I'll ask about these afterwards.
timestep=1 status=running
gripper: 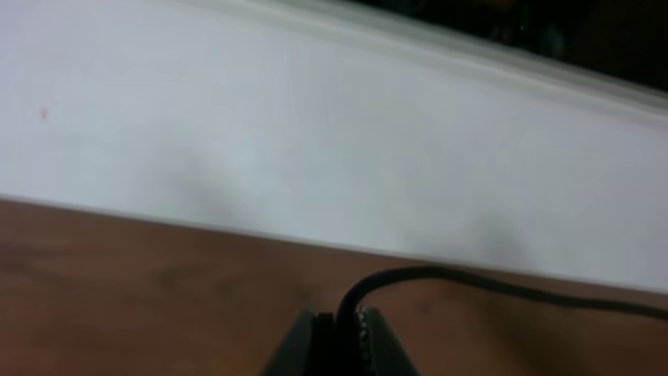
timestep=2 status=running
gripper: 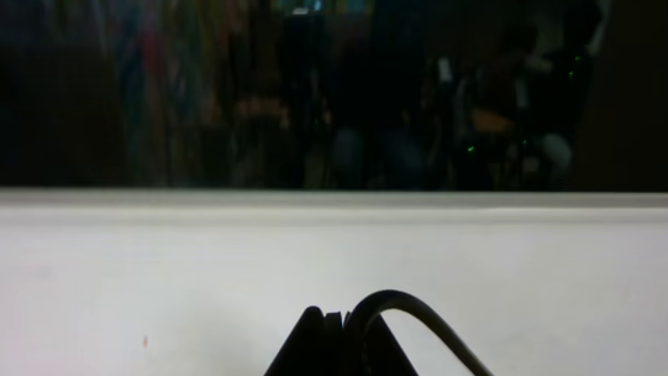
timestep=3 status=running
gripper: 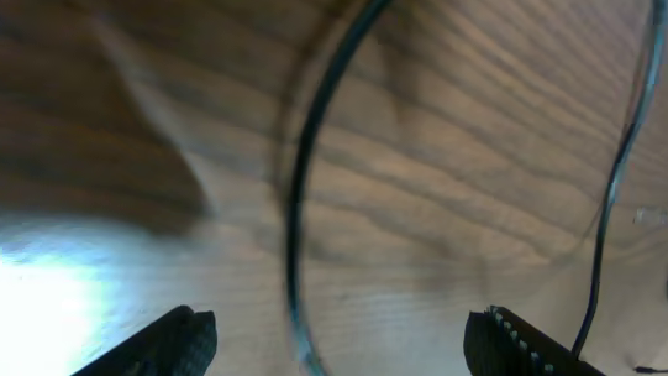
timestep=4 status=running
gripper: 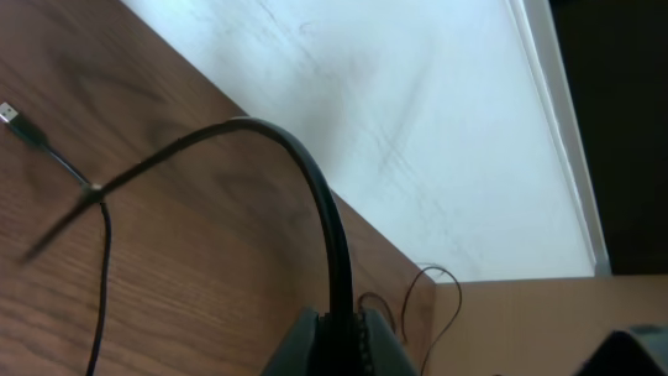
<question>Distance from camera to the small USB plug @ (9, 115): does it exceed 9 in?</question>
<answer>yes</answer>
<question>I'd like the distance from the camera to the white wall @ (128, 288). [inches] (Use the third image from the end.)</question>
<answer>21.1 in</answer>
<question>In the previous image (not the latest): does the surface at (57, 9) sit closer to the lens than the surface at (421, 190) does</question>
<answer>yes</answer>
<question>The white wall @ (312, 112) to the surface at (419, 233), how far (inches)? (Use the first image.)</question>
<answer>11.7 in</answer>
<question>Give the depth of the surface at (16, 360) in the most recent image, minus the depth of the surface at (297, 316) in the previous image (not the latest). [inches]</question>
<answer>6.6 in</answer>
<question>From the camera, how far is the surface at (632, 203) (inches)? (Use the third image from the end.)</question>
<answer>22.7 in</answer>
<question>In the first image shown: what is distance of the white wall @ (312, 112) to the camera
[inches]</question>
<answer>20.1 in</answer>
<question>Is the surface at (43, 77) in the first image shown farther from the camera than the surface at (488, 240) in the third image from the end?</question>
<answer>no</answer>
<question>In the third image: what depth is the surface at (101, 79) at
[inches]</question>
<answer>3.3 in</answer>
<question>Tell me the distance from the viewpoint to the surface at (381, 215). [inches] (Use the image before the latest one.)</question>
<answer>5.8 in</answer>
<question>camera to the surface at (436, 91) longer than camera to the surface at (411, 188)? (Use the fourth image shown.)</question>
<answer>no</answer>
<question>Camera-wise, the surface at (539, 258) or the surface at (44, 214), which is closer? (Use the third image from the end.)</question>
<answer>the surface at (44, 214)</answer>
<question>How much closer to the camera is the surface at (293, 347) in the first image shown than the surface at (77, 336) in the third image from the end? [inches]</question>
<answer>19.0 in</answer>
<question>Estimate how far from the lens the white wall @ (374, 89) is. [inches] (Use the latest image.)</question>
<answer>18.8 in</answer>
